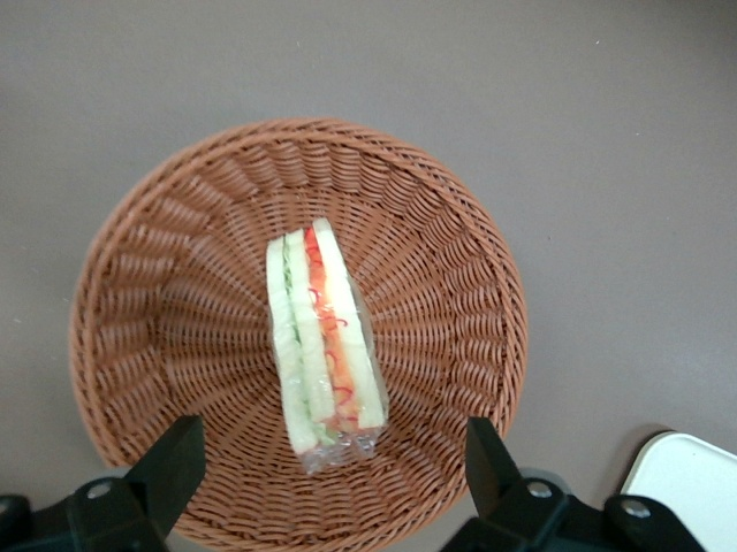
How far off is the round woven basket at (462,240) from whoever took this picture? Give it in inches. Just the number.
12.0

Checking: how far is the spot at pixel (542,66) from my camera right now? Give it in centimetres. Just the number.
34.5

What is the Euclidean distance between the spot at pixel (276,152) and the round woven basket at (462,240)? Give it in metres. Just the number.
0.136

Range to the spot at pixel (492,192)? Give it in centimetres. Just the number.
34.7

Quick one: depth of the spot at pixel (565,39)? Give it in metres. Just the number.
0.346

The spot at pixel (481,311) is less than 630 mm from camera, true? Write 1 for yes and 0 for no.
1

